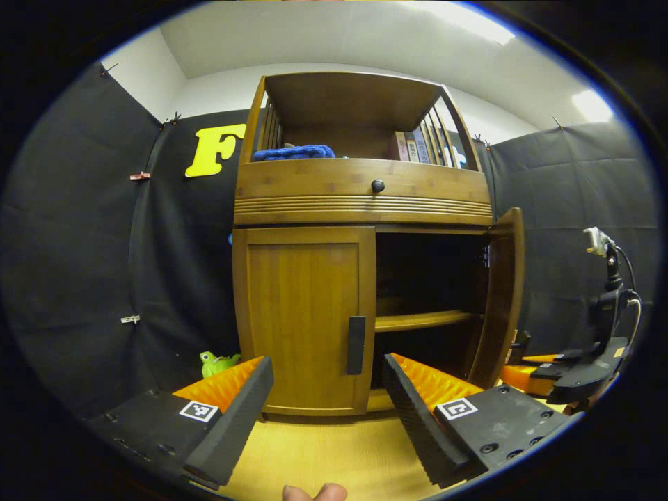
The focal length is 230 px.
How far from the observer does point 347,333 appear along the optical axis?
0.41 m

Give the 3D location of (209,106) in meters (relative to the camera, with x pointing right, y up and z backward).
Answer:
(-0.705, 0.962, -0.876)

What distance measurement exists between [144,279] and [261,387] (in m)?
0.98

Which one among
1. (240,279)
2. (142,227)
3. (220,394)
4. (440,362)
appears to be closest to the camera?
(220,394)

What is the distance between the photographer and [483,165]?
1028 millimetres

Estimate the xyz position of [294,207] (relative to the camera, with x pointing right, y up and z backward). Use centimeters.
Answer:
(-7.4, 9.3, -41.2)

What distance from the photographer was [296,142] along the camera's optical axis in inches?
32.09

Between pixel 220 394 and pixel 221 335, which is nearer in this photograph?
pixel 220 394

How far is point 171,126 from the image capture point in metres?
0.77

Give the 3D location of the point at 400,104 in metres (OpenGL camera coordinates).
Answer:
(0.247, 0.603, -0.616)

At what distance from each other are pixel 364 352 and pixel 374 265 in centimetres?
20.2

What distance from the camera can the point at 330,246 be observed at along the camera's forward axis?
1.353ft

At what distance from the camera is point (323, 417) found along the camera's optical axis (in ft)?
1.43

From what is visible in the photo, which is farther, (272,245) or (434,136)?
(434,136)

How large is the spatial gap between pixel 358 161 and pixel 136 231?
0.95m

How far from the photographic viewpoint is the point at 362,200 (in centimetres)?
41.6

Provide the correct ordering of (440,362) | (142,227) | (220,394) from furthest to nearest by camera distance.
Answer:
(142,227), (440,362), (220,394)

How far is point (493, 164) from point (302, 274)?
1.41m

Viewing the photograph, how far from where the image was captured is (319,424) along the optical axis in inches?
16.83

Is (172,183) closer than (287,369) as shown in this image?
No

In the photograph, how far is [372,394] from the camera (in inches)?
19.55

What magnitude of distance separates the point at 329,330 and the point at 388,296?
1.125 feet

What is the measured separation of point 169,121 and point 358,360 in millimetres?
1468
